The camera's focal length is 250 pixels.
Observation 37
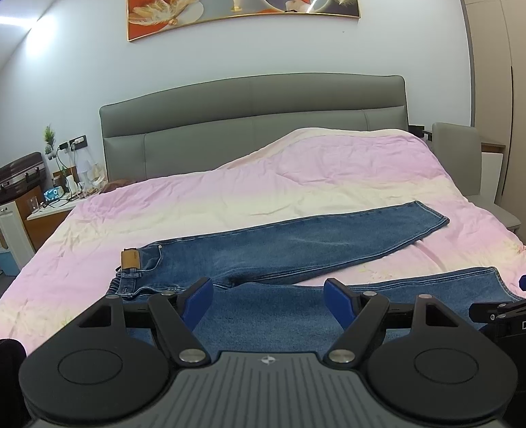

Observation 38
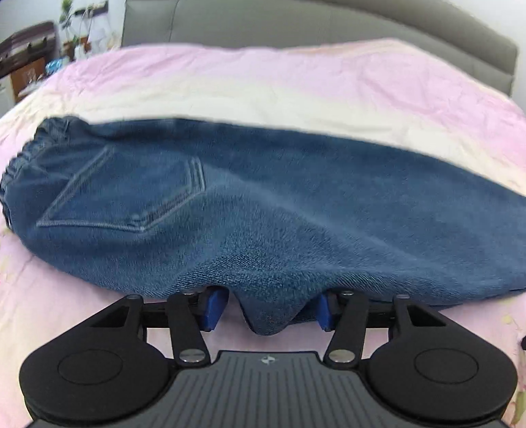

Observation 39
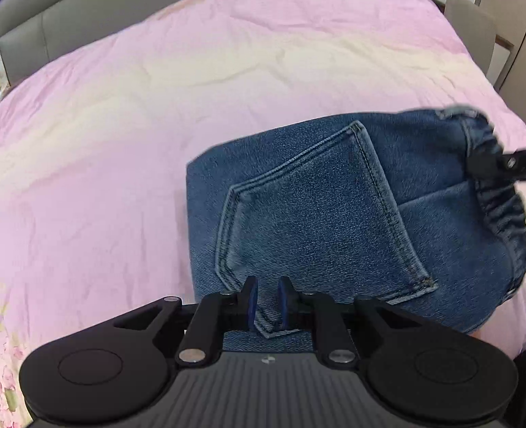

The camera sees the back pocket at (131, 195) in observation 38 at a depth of 0.20 m.
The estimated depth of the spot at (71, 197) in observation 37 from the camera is 1.39 m.
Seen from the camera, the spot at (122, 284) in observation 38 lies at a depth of 0.16 m.
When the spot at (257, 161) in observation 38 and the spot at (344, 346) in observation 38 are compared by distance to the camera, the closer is the spot at (344, 346) in observation 38.
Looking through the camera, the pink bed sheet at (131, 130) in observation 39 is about 0.32 m away.
